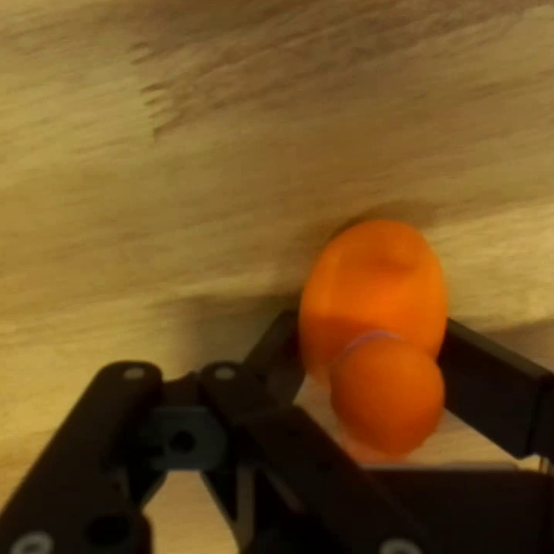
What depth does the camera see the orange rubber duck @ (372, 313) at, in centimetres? 13.7 cm.
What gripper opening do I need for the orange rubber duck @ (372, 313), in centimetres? 3.6 cm.
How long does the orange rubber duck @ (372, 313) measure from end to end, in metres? 0.056 m.
